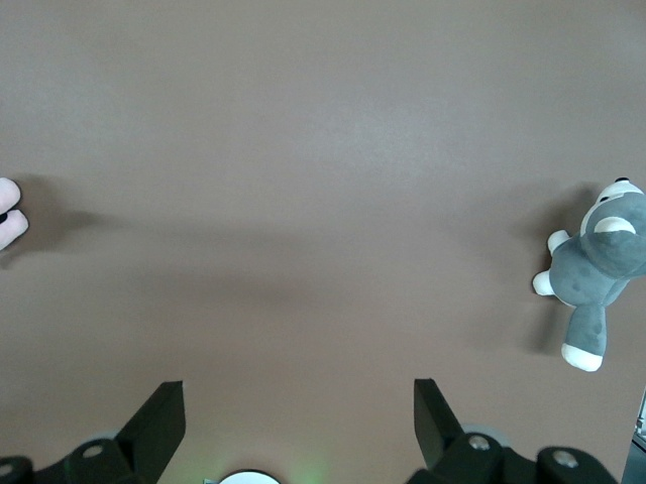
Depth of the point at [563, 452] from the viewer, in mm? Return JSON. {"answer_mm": 96}
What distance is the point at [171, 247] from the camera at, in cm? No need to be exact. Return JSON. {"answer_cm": 64}
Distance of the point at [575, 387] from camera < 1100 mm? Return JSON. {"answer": true}
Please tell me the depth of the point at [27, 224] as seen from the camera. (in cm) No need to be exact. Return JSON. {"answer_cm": 63}
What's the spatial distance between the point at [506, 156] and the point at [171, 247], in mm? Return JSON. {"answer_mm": 556}
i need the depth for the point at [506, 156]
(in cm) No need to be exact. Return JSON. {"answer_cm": 61}
